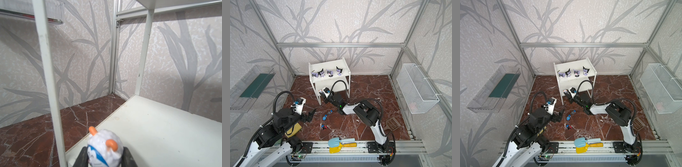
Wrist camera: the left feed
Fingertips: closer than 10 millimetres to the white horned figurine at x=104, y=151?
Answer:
no
